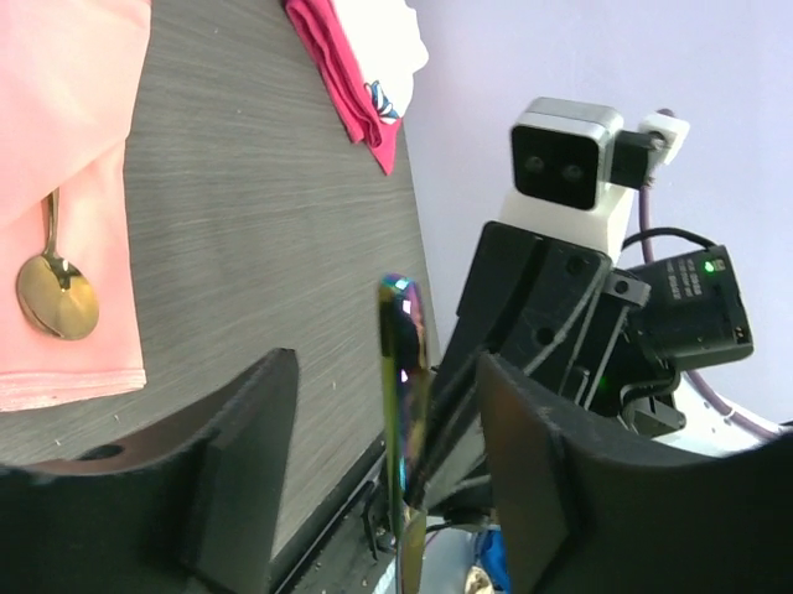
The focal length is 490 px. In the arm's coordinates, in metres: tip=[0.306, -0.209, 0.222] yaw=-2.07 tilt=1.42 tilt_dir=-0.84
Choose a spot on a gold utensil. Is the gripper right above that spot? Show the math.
Gold utensil: pixel (58, 303)
Spot straight below the gripper: (386, 359)
Offset right in the image ≈ 0.002 m
Offset up in the image ≈ 0.043 m
Image right, in the arm's axes = (cos(yaw), sin(yaw)) = (cos(-2.07), sin(-2.07)) = (-0.479, -0.878)
Image up, in the arm's axes = (-sin(yaw), cos(yaw)) = (0.878, -0.479)
Move = offset right * image right + offset up * image up = 0.002 * (-0.479, -0.878) + 0.043 * (0.878, -0.479) = (0.037, -0.022) m
Goal = tip + move = (0.306, -0.209) + (0.037, -0.022) = (0.343, -0.231) m
Distance to move = sqrt(0.037^2 + (-0.022)^2) = 0.043 m
Lined up (within 0.02 m)? 0.043 >= 0.02, so no
